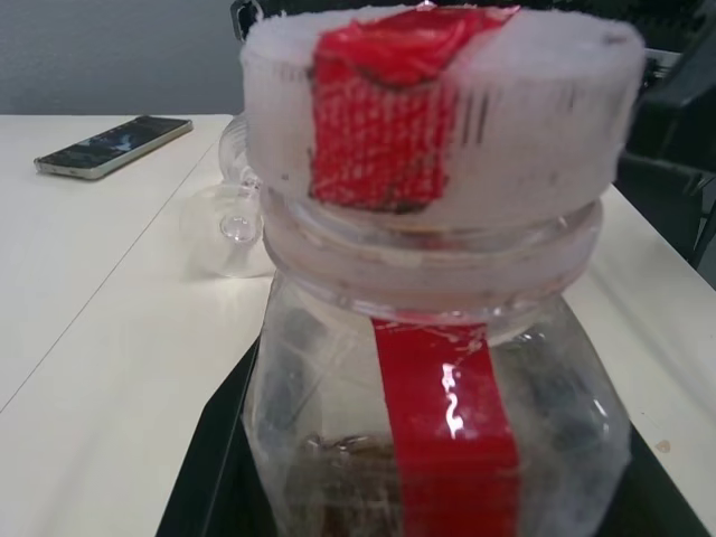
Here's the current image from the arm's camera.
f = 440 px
**When you look at this picture and think about how far things are from the camera, which would you say is nearer, the spot at (610,313) or the spot at (161,392)?**
spot at (161,392)

**Camera distance of the spot at (651,260), in centimeters? Digits only.**
30.6

**dist the spot at (610,313) to the spot at (73,476), in centimeters? Digits only.**
28.7

